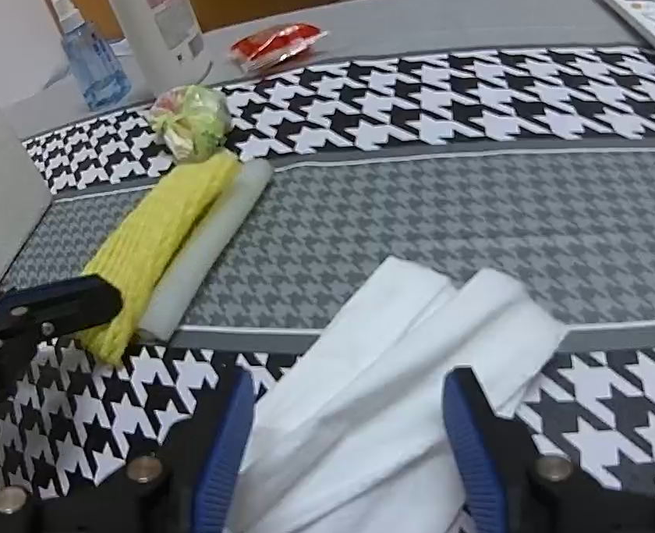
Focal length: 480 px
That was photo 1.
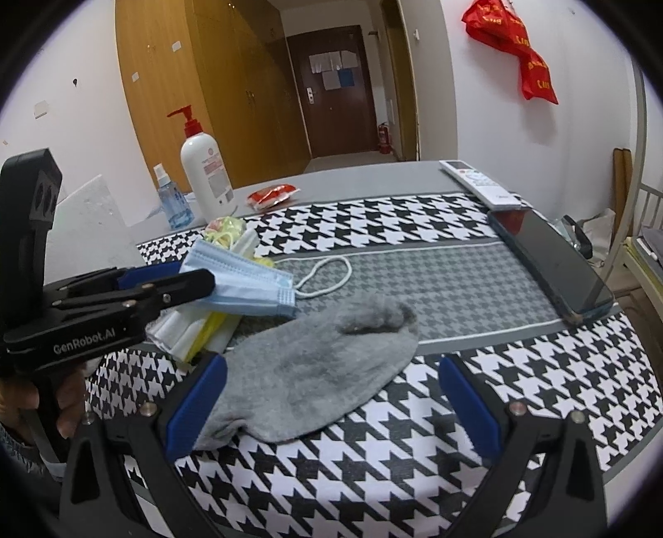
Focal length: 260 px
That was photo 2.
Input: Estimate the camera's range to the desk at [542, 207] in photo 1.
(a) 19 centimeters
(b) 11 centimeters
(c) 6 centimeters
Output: a
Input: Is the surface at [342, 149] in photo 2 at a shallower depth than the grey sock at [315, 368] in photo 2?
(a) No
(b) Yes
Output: a
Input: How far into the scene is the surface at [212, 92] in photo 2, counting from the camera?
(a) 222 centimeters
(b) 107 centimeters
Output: b
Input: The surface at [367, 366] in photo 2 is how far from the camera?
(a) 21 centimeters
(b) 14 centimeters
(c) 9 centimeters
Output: b
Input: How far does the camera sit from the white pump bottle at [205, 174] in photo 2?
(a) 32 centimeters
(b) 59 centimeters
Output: a
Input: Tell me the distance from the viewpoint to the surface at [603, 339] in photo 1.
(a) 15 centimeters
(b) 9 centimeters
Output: a
